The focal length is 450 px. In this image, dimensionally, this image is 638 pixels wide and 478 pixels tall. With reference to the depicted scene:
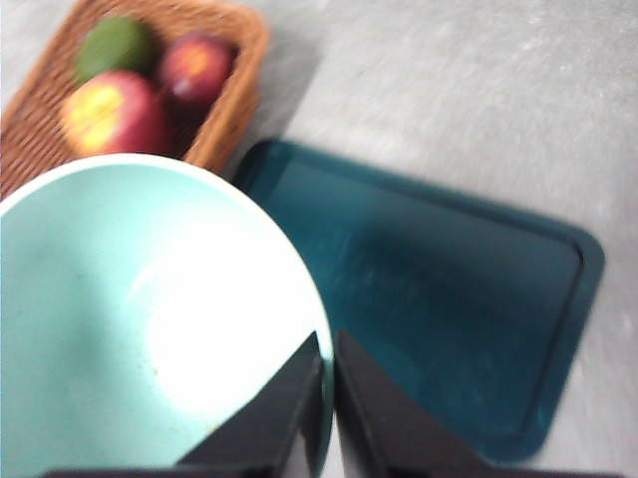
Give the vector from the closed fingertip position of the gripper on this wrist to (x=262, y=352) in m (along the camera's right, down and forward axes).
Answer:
(-0.024, 0.012, 0.040)

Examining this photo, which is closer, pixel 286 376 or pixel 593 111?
pixel 286 376

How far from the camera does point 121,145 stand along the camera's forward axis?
328mm

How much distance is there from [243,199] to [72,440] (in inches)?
4.29

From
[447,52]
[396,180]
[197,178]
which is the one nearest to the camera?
[197,178]

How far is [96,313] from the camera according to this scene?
0.555 ft

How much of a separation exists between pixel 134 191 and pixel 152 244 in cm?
2.9

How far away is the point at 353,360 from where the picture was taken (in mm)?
101

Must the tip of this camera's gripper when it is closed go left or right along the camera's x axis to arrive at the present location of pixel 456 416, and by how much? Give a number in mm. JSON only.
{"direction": "right", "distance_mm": 78}

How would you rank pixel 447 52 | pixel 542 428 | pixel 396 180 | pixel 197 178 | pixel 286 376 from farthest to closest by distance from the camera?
pixel 447 52 > pixel 396 180 > pixel 542 428 > pixel 197 178 > pixel 286 376

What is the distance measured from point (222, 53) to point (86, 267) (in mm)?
226

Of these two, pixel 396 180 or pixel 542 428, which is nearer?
pixel 542 428

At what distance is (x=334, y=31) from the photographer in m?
0.397

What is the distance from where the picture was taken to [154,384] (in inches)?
6.78

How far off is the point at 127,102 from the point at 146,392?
23.1cm

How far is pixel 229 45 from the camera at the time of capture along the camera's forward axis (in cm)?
34.1

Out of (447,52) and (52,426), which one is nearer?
(52,426)

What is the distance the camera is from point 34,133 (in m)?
0.384

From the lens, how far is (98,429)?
0.162m

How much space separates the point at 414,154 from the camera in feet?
1.121

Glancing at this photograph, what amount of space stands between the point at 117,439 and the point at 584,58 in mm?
378

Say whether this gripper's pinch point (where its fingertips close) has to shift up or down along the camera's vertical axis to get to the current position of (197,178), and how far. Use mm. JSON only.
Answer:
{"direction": "up", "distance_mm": 46}

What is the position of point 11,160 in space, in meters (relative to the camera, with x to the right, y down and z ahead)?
(-0.264, -0.064, 0.377)

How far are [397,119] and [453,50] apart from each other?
0.073m

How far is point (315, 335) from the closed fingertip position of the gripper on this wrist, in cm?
0.7

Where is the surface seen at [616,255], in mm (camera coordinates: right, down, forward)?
(184, 11, 287)

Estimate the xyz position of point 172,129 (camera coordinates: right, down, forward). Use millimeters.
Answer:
(-122, -85, 357)
